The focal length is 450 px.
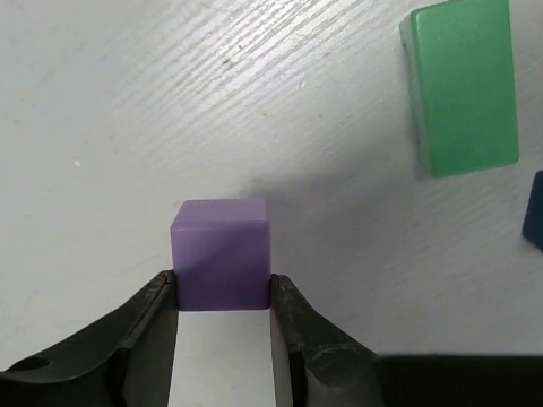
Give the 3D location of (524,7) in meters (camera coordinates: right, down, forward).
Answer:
(0.094, -0.073, 0.177)

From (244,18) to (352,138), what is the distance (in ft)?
0.223

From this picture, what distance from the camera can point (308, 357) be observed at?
0.255ft

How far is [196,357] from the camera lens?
24.0 cm

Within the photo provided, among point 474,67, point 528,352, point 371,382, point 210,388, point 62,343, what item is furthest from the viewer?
point 210,388

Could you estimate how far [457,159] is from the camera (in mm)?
167

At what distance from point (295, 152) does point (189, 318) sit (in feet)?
0.346

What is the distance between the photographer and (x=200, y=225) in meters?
0.131

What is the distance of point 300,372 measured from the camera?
7.5 cm

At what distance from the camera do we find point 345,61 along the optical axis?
7.48 inches

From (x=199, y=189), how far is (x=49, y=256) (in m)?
0.097

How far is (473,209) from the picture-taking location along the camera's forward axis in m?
0.199

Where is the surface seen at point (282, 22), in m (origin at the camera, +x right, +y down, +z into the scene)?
(0.004, -0.075, 0.189)

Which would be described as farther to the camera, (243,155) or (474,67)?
(243,155)

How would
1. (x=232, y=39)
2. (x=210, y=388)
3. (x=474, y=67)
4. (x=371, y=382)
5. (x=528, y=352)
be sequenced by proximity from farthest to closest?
(x=210, y=388) > (x=528, y=352) > (x=232, y=39) > (x=474, y=67) > (x=371, y=382)

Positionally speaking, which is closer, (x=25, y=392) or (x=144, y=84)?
(x=25, y=392)

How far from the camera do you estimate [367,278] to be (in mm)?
214

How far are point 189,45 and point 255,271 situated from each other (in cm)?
11.3

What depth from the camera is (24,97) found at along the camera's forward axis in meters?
0.212

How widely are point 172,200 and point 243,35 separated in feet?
0.270

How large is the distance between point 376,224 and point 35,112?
6.79 inches

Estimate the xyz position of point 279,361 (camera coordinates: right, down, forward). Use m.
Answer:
(0.002, 0.040, 0.110)

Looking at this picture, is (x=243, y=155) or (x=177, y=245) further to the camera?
(x=243, y=155)
